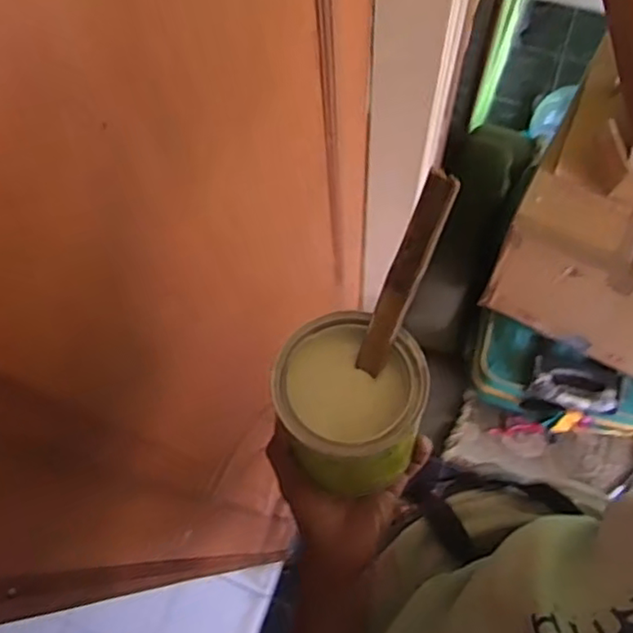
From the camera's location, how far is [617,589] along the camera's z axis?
1.111ft

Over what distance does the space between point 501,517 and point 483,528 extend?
0.77 inches

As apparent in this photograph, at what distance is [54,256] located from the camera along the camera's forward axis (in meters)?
0.341

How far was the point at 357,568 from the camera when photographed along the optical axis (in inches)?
19.29

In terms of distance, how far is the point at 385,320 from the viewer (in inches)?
17.12

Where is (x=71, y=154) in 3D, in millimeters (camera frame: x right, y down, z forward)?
(-127, -84, 329)

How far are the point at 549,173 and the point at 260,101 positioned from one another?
715 millimetres

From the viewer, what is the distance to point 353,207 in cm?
104.3

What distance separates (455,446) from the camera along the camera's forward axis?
1633mm

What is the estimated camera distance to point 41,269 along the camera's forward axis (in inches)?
13.09

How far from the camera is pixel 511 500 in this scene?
527mm

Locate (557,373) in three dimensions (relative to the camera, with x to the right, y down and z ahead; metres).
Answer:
(0.546, 0.130, 1.429)

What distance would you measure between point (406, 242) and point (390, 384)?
0.352 feet

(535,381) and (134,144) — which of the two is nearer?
(134,144)

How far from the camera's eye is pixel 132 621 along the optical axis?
221.5cm

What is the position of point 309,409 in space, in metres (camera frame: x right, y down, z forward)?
(-0.005, 0.065, 0.438)

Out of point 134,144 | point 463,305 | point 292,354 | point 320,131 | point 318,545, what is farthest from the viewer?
point 463,305

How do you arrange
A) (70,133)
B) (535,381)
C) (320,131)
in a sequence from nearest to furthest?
1. (70,133)
2. (320,131)
3. (535,381)

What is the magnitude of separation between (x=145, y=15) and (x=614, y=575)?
407mm

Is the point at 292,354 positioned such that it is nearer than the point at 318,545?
Yes

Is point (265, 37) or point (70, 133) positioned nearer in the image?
point (70, 133)

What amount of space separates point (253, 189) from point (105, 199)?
269 mm

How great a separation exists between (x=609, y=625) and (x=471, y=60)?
144.6 centimetres
